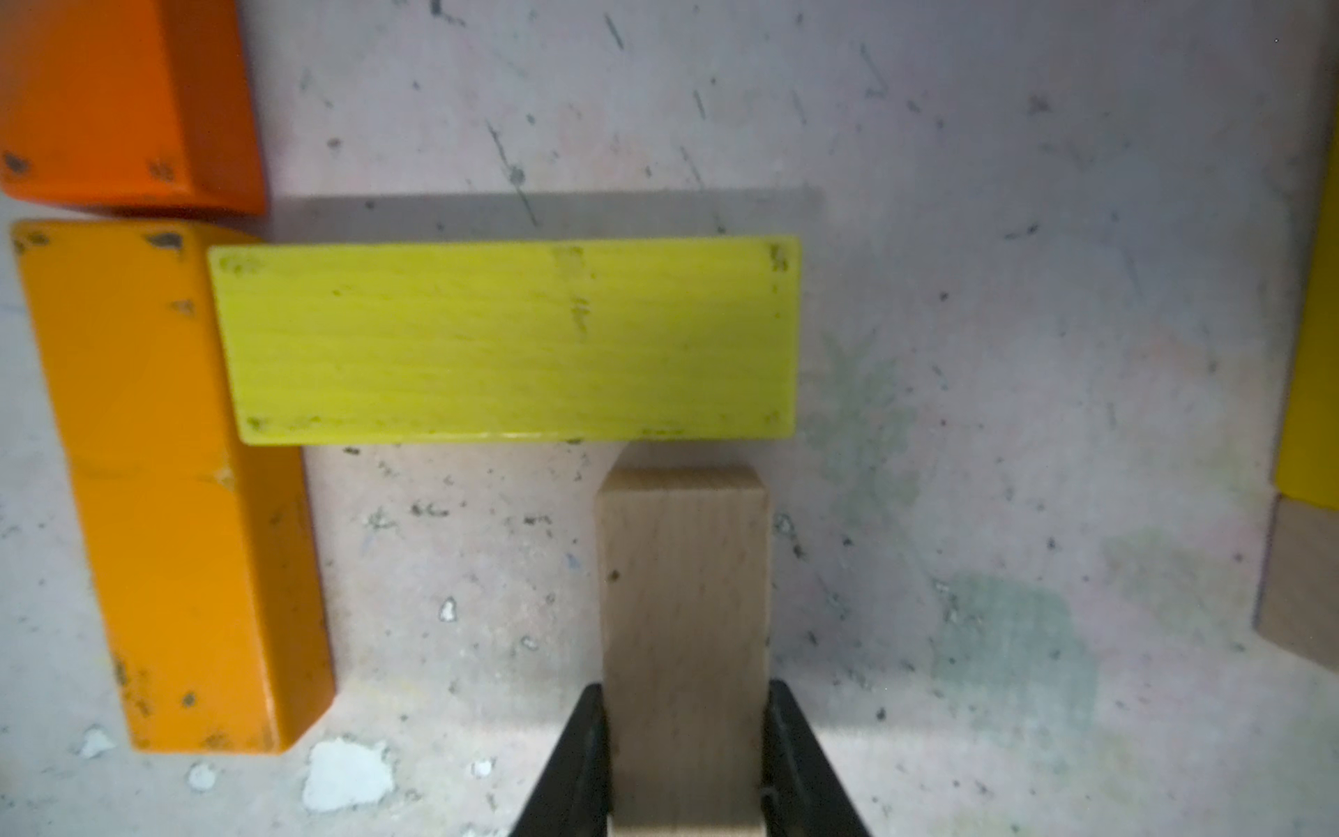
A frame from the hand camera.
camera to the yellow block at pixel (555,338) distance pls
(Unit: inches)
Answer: The range from the camera to the yellow block at pixel (555,338) is 2.9 in.
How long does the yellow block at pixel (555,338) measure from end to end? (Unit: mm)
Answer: Lengthwise, the yellow block at pixel (555,338) comes in at around 89 mm.
